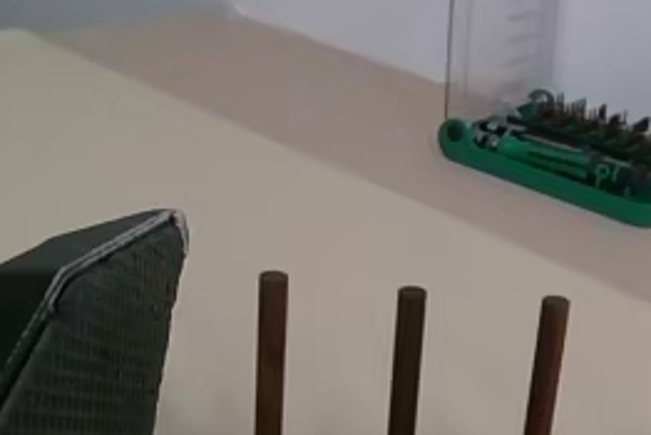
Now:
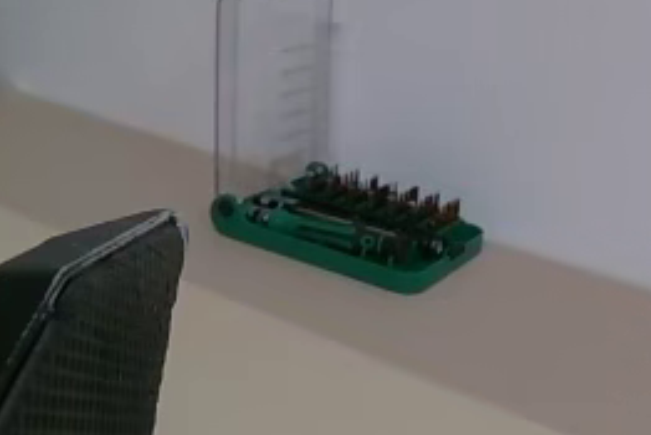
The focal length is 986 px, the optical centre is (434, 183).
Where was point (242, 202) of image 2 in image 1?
[470, 127]
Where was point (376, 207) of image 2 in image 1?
[607, 137]
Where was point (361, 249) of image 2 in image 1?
[595, 179]
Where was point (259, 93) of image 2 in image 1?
[488, 16]
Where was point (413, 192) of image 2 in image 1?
[644, 123]
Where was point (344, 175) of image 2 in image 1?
[569, 103]
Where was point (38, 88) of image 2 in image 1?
[258, 9]
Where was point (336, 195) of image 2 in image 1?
[564, 123]
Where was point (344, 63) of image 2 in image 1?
out of view
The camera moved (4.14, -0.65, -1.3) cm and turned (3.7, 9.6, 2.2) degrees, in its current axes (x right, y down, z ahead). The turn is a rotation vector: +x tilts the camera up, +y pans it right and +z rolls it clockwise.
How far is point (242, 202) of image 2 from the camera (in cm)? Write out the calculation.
Same point in image 1: (470, 127)
Lens distortion: small
Corrected for the turn = (470, 127) rotated by (-3.7, -9.6, -2.2) degrees = (303, 193)
Shift in x = 303 − 242 = 61 px
Pixels from centre = 303 − 434 = -131 px
Depth = (focal length × move right − pixels from centre × move ahead) ÷ shift = (986 × 4.14 − (-131) × (-1.3)) ÷ 61 = (4082.04 − 170.3) ÷ 61 = 3911.74 ÷ 61 = 64.1 cm
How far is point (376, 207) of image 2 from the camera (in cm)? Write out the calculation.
Same point in image 1: (607, 137)
Lens distortion: small
Corrected for the turn = (607, 137) rotated by (-3.7, -9.6, -2.2) degrees = (439, 198)
Shift in x = 439 − 376 = 63 px
Pixels from centre = 439 − 434 = 5 px
Depth = (focal length × move right − pixels from centre × move ahead) ÷ shift = (986 × 4.14 − 5 × (-1.3)) ÷ 63 = (4082.04 − (-6.5)) ÷ 63 = 4088.54 ÷ 63 = 64.9 cm
